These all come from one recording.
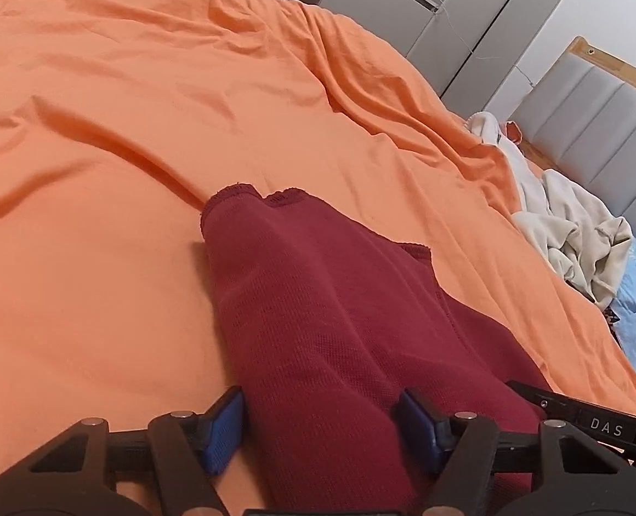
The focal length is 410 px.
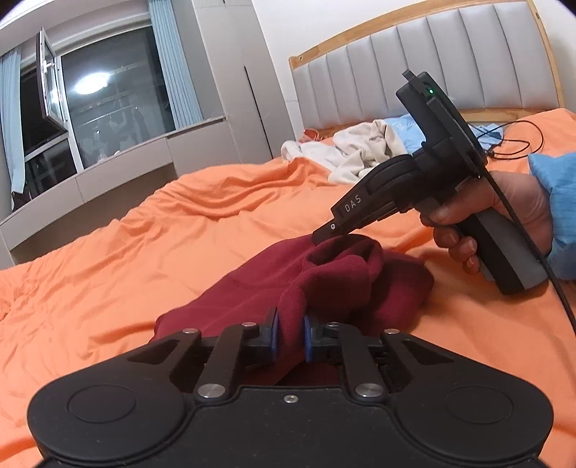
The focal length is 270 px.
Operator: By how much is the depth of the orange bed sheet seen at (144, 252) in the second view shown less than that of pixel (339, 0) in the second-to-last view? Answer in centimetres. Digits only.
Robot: 76.5
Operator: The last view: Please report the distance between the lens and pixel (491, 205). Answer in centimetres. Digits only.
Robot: 16.6
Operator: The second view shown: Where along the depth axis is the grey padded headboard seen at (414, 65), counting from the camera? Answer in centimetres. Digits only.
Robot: 84.6
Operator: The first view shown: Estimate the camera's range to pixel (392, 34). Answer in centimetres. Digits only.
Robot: 159.5
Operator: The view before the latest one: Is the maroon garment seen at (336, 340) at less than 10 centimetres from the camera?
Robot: no
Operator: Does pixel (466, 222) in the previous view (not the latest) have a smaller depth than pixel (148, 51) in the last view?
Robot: yes
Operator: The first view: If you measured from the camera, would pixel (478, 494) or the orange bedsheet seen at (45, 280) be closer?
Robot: pixel (478, 494)
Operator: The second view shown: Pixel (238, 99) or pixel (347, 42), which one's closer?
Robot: pixel (347, 42)
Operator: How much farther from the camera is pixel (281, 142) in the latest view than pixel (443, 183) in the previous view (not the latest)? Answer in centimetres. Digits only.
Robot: 145.2
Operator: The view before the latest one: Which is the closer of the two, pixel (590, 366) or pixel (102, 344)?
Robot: pixel (102, 344)
